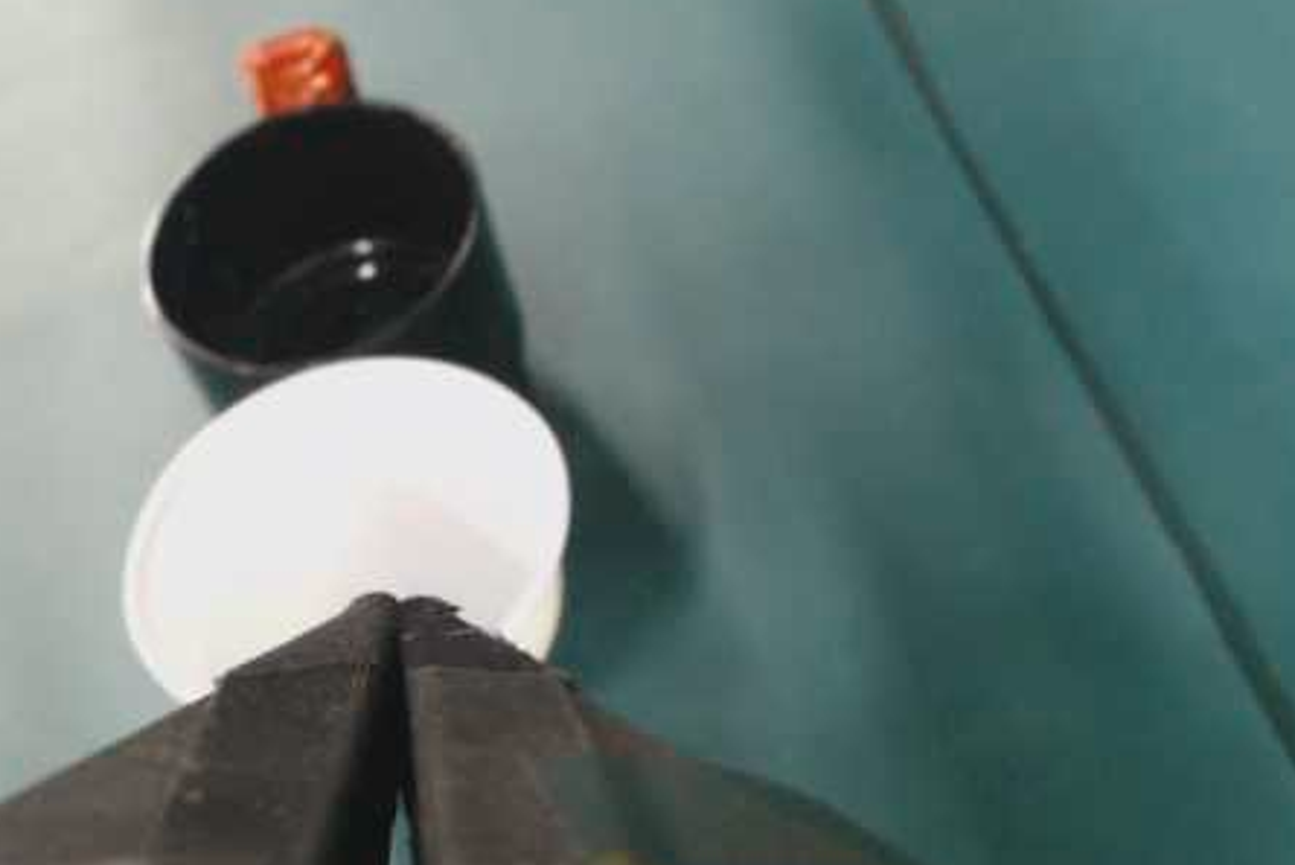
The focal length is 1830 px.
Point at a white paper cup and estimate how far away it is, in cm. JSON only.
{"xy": [400, 476], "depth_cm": 35.1}
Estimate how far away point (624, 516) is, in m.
0.39
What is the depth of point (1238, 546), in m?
0.35
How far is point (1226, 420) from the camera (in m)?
0.37
